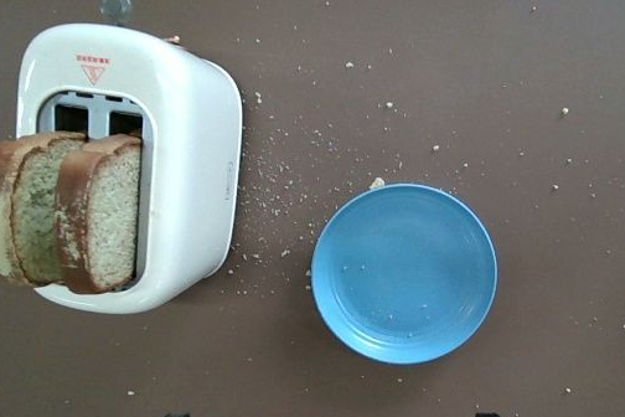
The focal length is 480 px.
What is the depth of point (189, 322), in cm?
55.1
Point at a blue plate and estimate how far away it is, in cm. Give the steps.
Pixel: (403, 264)
Opposite edges: (313, 273), (496, 273)
Size in the image = 496 − 313 = 183 px
True size ≈ 19.6 cm
Distance from the camera = focal length × true size ÷ size in the image = 480 × 19.6 ÷ 183 = 51.4 cm
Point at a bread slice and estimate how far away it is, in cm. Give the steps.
Pixel: (101, 174)
Opposite edges: (92, 292), (100, 140)
Size in the image = √((100 − 92)² + (292 − 140)²) = 152 px
True size ≈ 10.2 cm
Distance from the camera = focal length × true size ÷ size in the image = 480 × 10.2 ÷ 152 = 32.2 cm
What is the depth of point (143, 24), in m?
0.492
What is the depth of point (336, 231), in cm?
51.1
